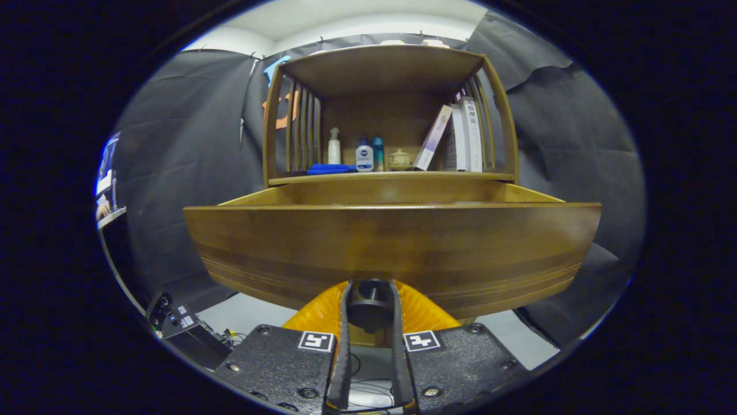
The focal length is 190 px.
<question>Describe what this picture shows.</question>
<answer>A gripper with black and orange fingers is in front of an open wooden drawer, with a shelf above it holding bottles, a small lidded pot, a blue item and some leaning books or boxes.</answer>
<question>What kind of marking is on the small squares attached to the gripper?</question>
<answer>Black and white blocky marker patterns</answer>
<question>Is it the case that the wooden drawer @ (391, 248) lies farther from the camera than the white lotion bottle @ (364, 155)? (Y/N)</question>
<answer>N</answer>
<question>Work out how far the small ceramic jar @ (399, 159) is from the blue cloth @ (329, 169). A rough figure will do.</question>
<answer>22 cm</answer>
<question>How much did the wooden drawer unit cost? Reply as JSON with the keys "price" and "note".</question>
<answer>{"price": null, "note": "The price can't be told from the photo."}</answer>
